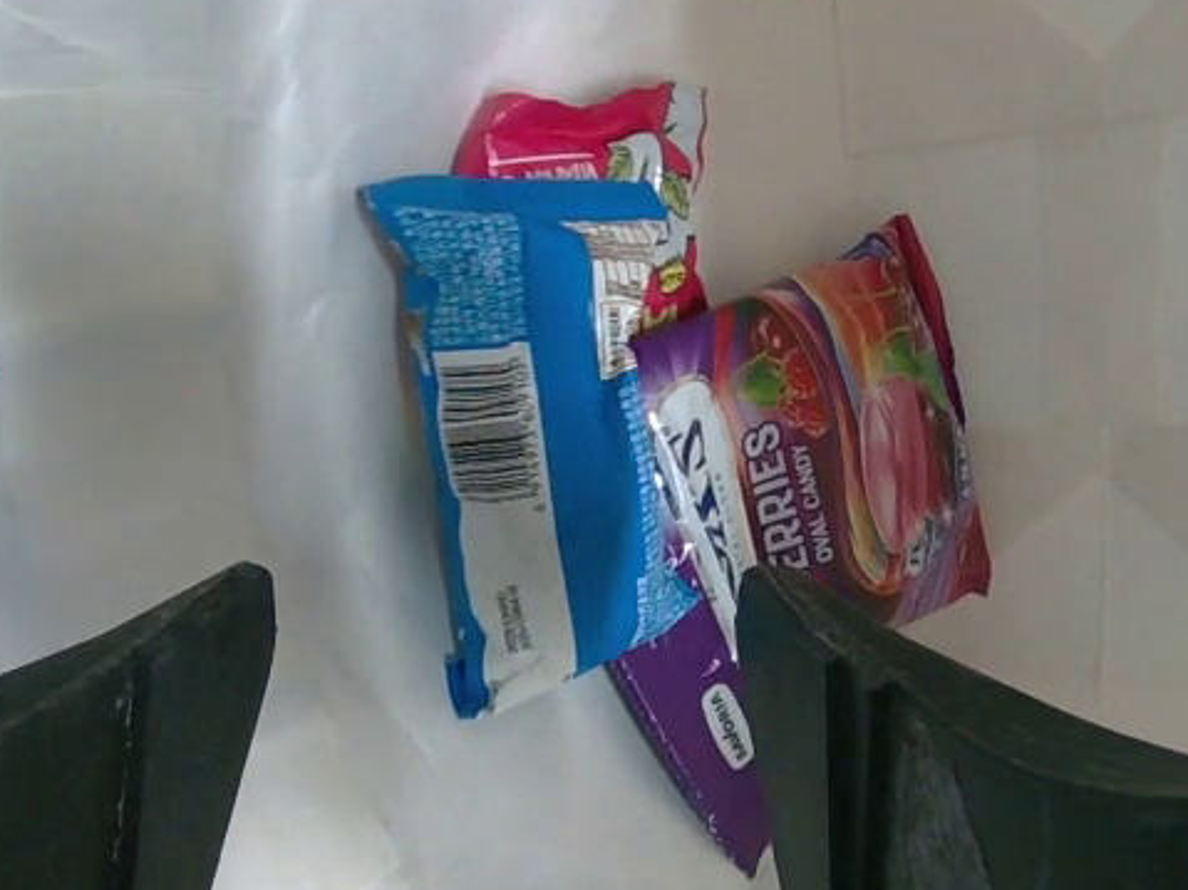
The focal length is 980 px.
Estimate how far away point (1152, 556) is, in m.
0.313
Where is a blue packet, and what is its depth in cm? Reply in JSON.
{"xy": [527, 273], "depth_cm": 19.0}
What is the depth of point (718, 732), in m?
0.252
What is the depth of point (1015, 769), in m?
0.067
